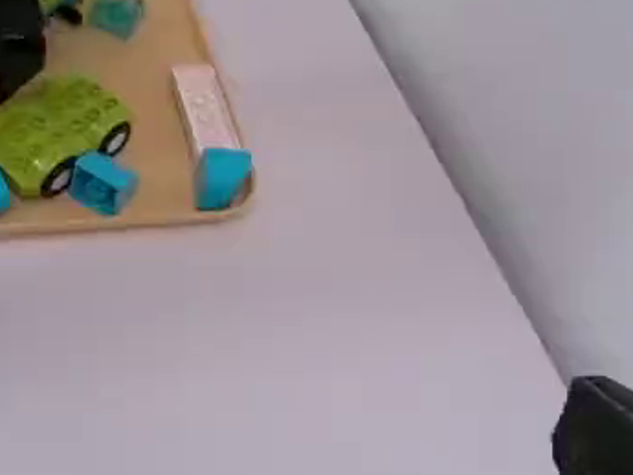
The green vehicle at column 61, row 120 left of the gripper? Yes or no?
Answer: Yes.
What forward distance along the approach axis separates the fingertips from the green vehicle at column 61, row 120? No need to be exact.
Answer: 347 mm.
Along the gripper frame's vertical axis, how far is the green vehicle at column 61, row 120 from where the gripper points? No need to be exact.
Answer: Down: 104 mm.
